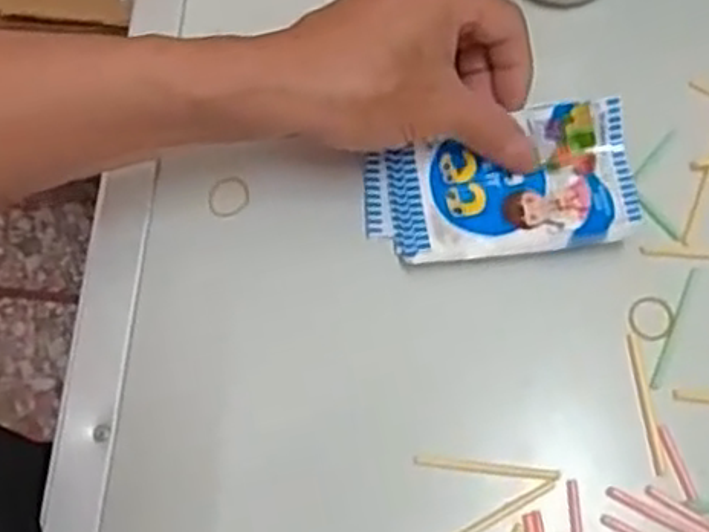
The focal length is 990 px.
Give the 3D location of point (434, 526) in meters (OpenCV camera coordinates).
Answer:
(0.035, 0.113, 0.433)

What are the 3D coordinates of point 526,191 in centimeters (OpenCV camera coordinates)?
(8.1, -3.5, 46.8)

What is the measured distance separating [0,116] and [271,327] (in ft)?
0.517

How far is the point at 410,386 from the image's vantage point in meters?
0.455

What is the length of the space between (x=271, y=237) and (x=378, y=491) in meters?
0.129

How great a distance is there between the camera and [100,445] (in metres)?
0.444

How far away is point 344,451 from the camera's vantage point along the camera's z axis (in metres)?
0.446

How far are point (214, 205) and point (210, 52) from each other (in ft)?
0.319

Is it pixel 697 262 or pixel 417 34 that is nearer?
pixel 417 34

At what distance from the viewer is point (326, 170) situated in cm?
48.4

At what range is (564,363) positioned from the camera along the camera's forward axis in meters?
0.456

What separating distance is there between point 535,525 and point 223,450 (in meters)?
0.140

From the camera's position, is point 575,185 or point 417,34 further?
point 575,185

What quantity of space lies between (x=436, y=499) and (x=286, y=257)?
0.432 ft

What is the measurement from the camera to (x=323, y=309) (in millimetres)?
468

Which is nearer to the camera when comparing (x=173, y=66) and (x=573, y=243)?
(x=173, y=66)

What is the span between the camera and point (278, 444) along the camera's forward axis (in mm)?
448

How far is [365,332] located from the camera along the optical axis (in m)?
0.465

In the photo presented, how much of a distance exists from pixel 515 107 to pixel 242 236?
143 mm

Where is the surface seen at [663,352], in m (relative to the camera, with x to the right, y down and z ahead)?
(0.141, 0.039, 0.456)

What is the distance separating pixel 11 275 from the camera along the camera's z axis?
119.3cm
